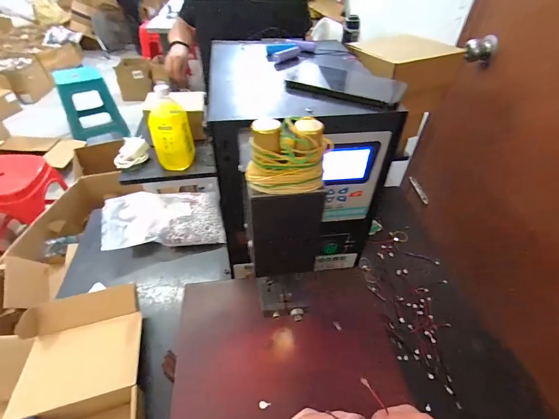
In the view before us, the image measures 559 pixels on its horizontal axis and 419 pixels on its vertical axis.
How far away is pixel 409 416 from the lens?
0.264 metres

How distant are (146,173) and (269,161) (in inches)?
26.64

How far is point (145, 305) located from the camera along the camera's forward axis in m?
0.569

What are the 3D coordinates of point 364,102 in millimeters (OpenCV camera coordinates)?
(101, -127, 360)

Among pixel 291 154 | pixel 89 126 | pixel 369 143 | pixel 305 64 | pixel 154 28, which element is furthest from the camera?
pixel 89 126

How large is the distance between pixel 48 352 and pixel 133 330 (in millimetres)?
127

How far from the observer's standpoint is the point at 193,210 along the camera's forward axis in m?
0.699

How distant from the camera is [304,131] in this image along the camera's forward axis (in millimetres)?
232

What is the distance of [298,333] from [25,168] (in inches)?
60.11

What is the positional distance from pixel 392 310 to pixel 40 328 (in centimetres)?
61.7

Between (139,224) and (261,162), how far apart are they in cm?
53.4

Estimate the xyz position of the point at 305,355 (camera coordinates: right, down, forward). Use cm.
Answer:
(3.4, 19.1, 39.7)

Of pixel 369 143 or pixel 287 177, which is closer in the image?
pixel 287 177

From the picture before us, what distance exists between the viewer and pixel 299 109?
358 mm

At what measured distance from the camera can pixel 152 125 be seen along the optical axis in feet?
2.390

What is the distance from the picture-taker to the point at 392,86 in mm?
373

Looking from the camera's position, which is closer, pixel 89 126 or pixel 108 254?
pixel 108 254

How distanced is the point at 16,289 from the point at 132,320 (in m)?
0.651

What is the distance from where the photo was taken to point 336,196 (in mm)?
433

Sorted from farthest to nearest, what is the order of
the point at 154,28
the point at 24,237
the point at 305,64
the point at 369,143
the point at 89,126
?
1. the point at 89,126
2. the point at 154,28
3. the point at 24,237
4. the point at 305,64
5. the point at 369,143

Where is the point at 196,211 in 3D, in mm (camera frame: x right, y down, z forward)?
(-192, 4, 698)

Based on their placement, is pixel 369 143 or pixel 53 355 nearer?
pixel 369 143

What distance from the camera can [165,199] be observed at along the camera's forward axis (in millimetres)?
707
